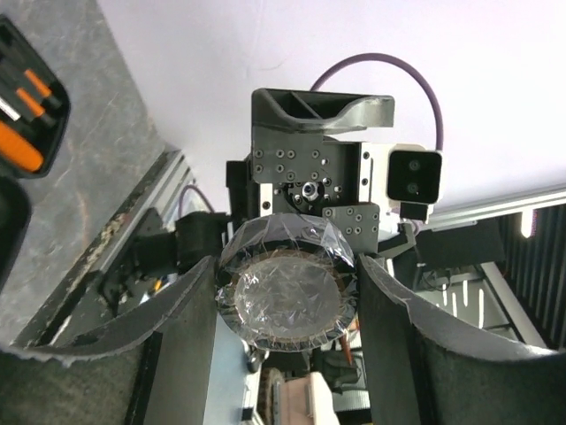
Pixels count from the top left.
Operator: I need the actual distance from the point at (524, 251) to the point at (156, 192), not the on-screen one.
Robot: Between the point at (524, 251) and the point at (156, 192), the distance is 138.8 in.
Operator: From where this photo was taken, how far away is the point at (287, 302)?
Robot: From the viewpoint of this photo, the point at (287, 302) is 5.2 in away.
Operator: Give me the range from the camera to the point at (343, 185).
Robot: The point at (343, 185) is at a depth of 11.4 in.
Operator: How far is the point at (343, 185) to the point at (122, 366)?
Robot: The distance of the point at (343, 185) from the point at (122, 366) is about 9.6 in.
